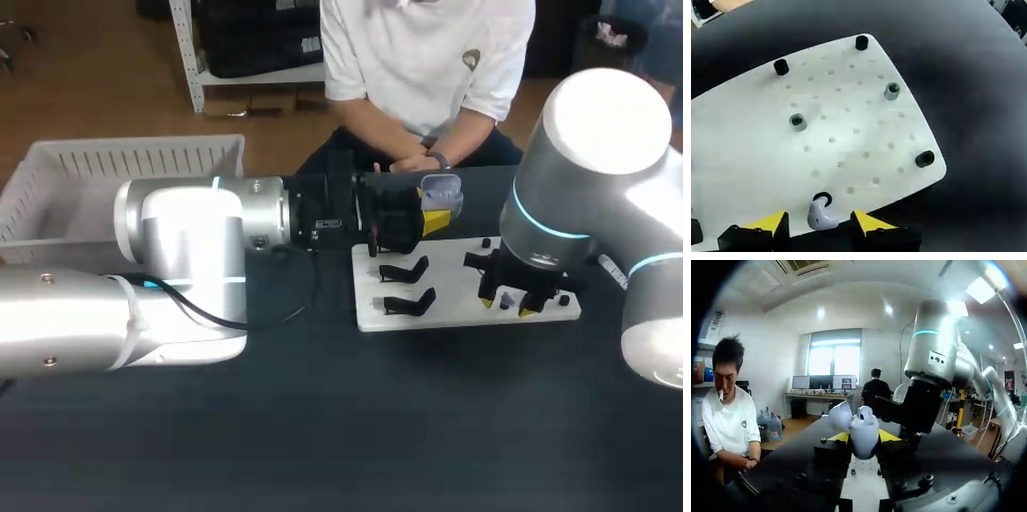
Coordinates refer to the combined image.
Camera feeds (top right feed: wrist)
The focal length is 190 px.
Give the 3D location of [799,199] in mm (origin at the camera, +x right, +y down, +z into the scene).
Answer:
(-41, 52, 123)

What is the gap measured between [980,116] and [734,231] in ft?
0.734

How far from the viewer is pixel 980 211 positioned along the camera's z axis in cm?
13.5

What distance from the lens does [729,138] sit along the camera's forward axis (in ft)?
0.443

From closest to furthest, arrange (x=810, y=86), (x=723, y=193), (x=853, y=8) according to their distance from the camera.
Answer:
(x=723, y=193), (x=810, y=86), (x=853, y=8)

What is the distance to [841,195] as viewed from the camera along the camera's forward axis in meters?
0.127

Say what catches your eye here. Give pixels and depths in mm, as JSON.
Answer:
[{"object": "earbud", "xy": [822, 214], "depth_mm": 95}, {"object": "white board", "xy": [844, 116], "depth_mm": 150}]

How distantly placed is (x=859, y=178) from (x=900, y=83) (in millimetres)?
92

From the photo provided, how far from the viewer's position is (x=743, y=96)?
0.151 metres

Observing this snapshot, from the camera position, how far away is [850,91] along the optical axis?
0.160 meters

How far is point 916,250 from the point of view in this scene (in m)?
0.069

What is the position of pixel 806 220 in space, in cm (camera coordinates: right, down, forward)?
(-3.6, 6.7, 11.9)

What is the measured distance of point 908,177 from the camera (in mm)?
137

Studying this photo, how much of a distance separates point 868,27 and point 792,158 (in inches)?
6.64

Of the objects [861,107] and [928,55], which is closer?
[861,107]

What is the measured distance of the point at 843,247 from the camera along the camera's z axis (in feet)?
0.386

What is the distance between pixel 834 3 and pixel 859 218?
0.842 ft
